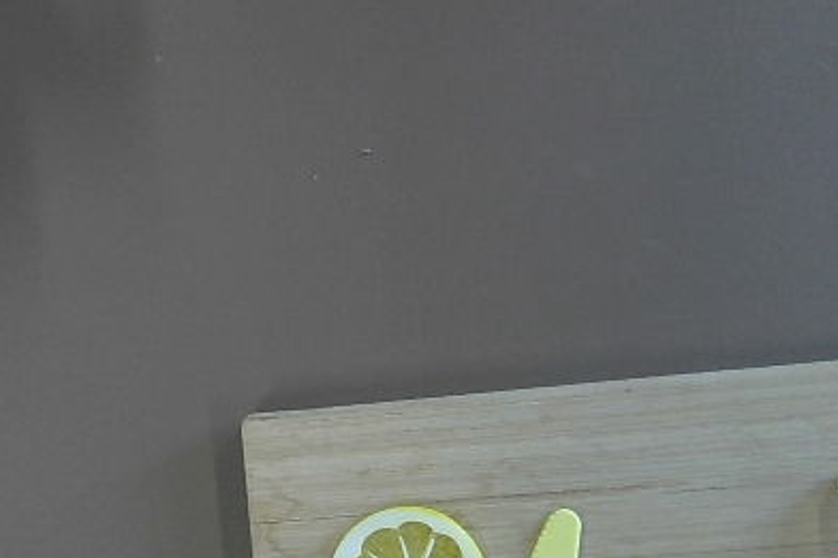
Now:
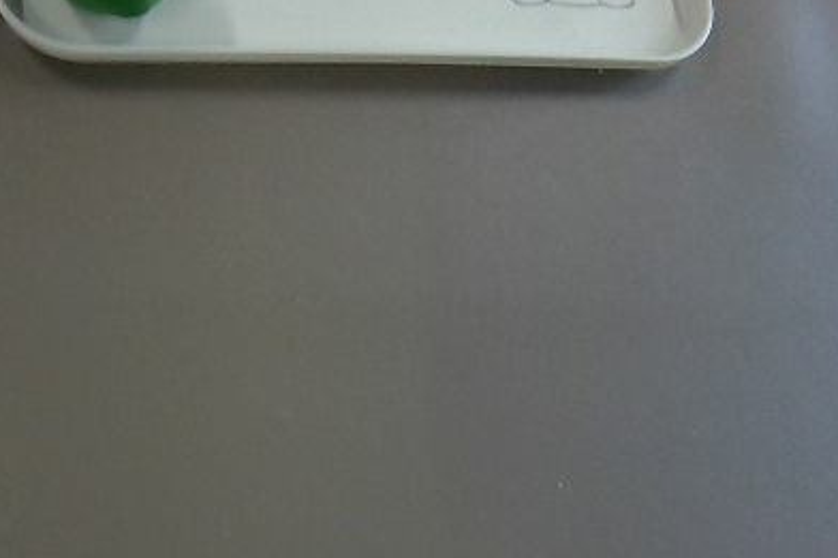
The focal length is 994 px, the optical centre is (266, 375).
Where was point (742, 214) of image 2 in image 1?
out of view
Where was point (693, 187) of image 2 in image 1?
out of view
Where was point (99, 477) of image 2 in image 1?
[673, 126]
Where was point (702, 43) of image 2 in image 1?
out of view
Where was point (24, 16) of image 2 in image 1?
out of view
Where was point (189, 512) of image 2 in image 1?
[759, 149]
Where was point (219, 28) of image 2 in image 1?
out of view
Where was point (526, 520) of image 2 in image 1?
out of view
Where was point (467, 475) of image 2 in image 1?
out of view
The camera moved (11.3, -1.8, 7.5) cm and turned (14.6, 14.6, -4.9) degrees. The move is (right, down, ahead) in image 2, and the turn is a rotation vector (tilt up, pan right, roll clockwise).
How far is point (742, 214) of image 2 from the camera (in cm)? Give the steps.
In image 1: out of view, so can't triangulate
Depth ≈ 41.7 cm
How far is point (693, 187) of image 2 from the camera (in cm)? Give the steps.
In image 1: out of view, so can't triangulate
Depth ≈ 41.7 cm
